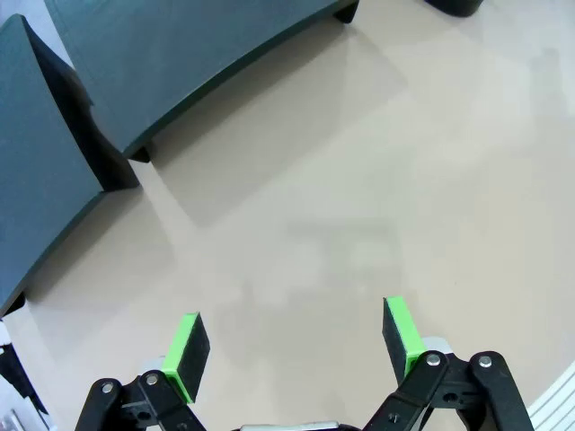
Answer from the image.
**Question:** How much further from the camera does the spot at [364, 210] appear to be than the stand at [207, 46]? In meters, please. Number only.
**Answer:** 0.043

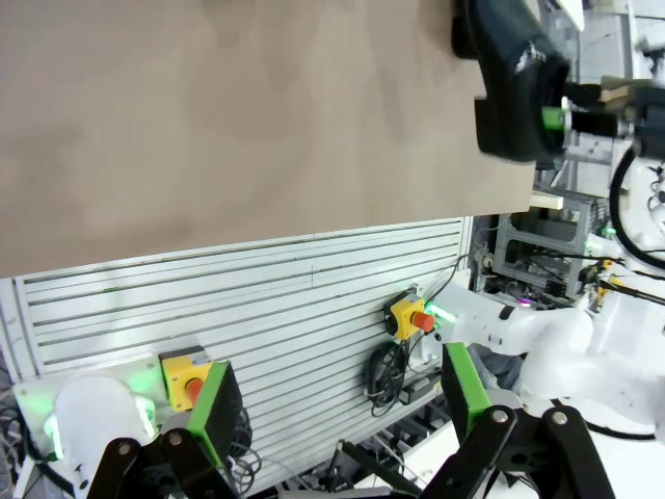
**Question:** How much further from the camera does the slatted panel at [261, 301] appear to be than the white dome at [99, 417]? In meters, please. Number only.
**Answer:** 0.240

